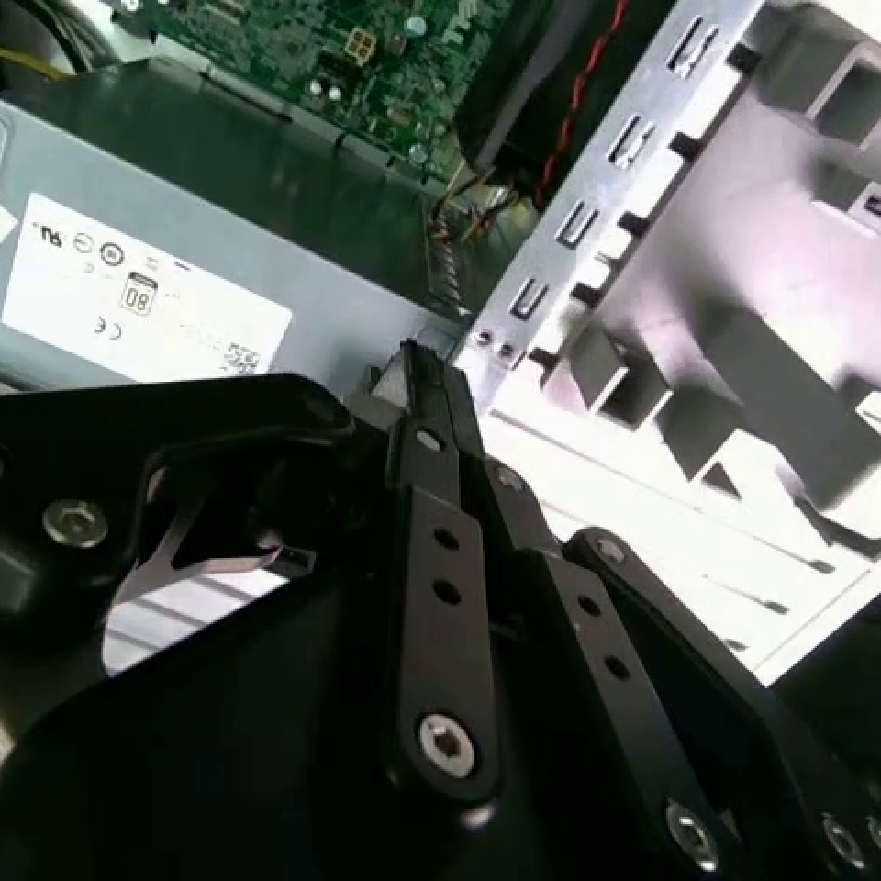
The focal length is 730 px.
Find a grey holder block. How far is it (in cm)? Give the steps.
Position in the image: (841, 83)
Opposite edges: (813, 126), (862, 40)
Span in the image = √((862 − 813)² + (126 − 40)²) = 99 px
Actual span ≈ 3.8 cm
Distance = focal length × actual span / span in the image = 730 × 3.8 / 99 = 28.0 cm
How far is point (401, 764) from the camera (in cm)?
6.2
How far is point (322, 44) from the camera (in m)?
0.299
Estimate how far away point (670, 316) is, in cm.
36.2
